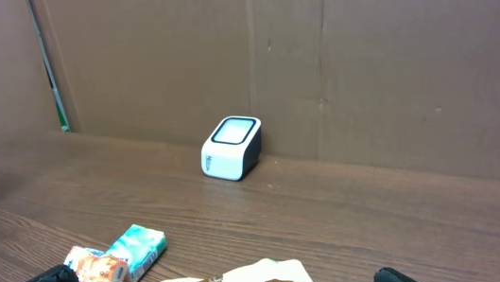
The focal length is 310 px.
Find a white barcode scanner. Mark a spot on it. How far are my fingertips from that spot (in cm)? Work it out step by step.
Where the fingertips would meet: pixel (226, 281), depth ~ 9.5 cm
White barcode scanner: pixel (231, 152), depth ~ 55.9 cm
Ahead = object depth - fingertip depth = 55.9 - 9.5 = 46.4 cm
Right of the fingertips ~ 0.8 cm
Down from the fingertips ~ -6.4 cm
Total distance = sqrt(ahead**2 + right**2 + down**2) = sqrt(46.4**2 + 0.8**2 + (-6.4)**2) = 46.8 cm
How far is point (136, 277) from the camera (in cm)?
35.1
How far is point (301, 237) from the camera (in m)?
0.408
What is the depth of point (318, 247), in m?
0.388
